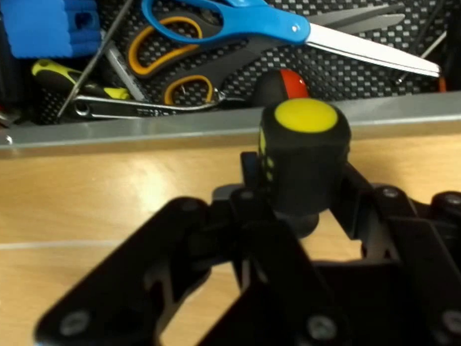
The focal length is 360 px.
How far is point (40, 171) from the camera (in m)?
0.213
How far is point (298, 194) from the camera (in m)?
0.139
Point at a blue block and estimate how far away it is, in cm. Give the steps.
Pixel: (50, 15)
Endpoints: (4, 23), (98, 22)
Span in pixels = sqrt((98 - 4)^2 + (23 - 22)^2) = 94 px
True span ≈ 7.1 cm
Distance = focal length * true span / span in pixels = 360 * 7.1 / 94 = 27.2 cm
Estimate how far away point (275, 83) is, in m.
0.274
